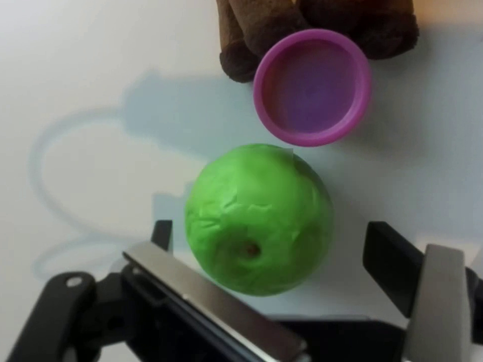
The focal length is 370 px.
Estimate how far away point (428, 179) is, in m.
0.208
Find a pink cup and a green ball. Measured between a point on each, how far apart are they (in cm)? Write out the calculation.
Pink cup: at (312, 86), depth ~ 16.1 cm
Green ball: at (257, 216), depth ~ 15.1 cm
Difference in the image plane ~ 6.1 cm
Depth difference = 16.1 - 15.1 = 1.0 cm
Total distance = sqrt(difference in the image plane**2 + depth difference**2) = sqrt(6.1**2 + 1.0**2) = 6.2 cm
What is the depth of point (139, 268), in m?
0.111
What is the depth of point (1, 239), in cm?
30.2
